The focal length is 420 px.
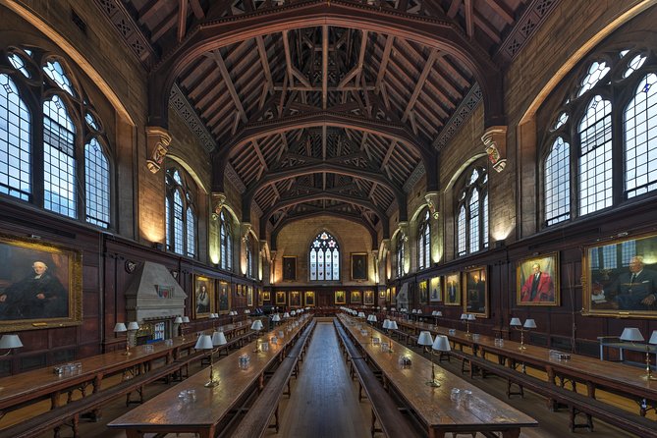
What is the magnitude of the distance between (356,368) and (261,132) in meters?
13.6

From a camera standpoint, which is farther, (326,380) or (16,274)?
(326,380)

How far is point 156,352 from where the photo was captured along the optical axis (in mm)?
8461

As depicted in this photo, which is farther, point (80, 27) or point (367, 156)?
point (367, 156)

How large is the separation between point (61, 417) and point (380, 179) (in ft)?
73.8

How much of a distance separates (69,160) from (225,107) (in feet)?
30.5

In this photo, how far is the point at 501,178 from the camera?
42.5 ft

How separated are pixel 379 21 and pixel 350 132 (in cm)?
1373

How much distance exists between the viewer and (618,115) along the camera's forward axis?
27.1ft

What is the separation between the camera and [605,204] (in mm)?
8656

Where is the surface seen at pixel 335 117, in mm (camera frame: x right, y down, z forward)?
(318, -4704, 19297)

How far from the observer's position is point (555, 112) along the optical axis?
415 inches

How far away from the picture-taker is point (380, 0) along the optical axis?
1259 cm

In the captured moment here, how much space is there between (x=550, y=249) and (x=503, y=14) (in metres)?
6.58

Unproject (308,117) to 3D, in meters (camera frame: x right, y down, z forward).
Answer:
(-0.91, -4.70, 19.28)

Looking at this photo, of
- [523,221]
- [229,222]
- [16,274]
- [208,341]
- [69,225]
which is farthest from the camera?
[229,222]

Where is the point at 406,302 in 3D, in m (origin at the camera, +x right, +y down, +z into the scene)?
(4.66, 5.04, 25.03)

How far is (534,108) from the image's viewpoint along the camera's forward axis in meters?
11.1

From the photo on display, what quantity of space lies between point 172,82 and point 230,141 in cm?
656

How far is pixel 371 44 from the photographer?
17.4m

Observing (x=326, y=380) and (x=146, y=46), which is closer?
(x=326, y=380)

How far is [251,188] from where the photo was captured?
25969 mm

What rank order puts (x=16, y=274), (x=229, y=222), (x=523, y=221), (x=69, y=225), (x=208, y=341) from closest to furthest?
(x=208, y=341) → (x=16, y=274) → (x=69, y=225) → (x=523, y=221) → (x=229, y=222)
